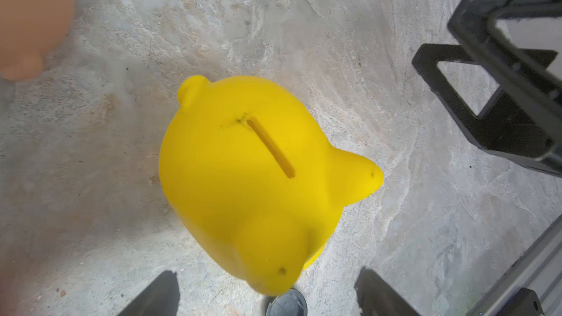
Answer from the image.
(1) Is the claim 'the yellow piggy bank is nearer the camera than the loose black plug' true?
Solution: yes
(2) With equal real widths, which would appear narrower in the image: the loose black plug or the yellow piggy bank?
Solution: the loose black plug
